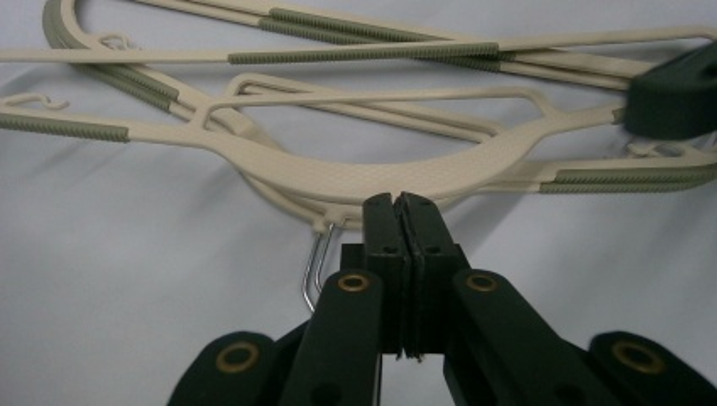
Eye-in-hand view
Estimate how far from the lens the spot at (x=185, y=224) is. Give it in inches. Answer in a sentence. Answer: The camera sees the spot at (x=185, y=224) at a depth of 6.9in.
I want to know how far the spot at (x=396, y=222) is from the spot at (x=317, y=117). Give it in inches. Answer in a sentence. Answer: The estimated distance from the spot at (x=317, y=117) to the spot at (x=396, y=222) is 4.9in.
I want to know how far the spot at (x=317, y=117) is from the camera. Give it in inches. Answer in a sentence. Answer: By my estimate, the spot at (x=317, y=117) is 7.9in from the camera.
The spot at (x=372, y=327) — depth? Give it in inches. Answer in a sentence. Answer: The range from the camera to the spot at (x=372, y=327) is 2.4in.
Is it the spot at (x=396, y=222) or the spot at (x=274, y=197) that's farther from the camera? Answer in a sentence. Answer: Of the spot at (x=396, y=222) and the spot at (x=274, y=197), the more distant from the viewpoint is the spot at (x=274, y=197).
